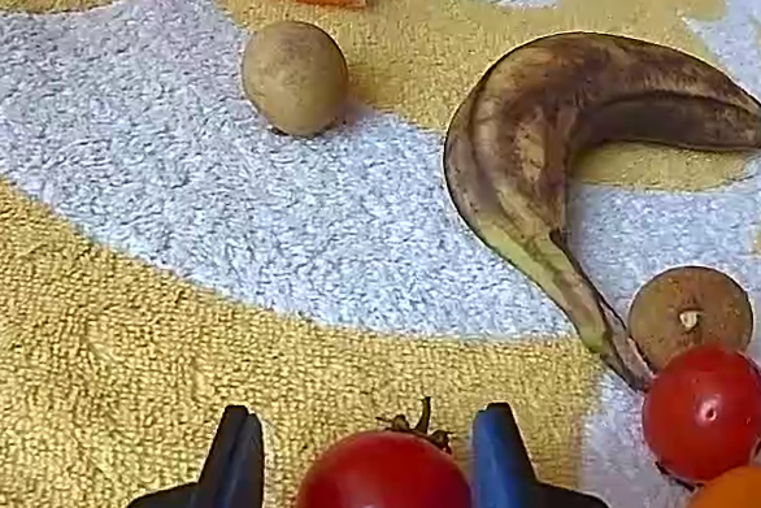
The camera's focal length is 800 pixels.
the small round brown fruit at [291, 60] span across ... 3 centimeters
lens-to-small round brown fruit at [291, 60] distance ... 19 centimeters
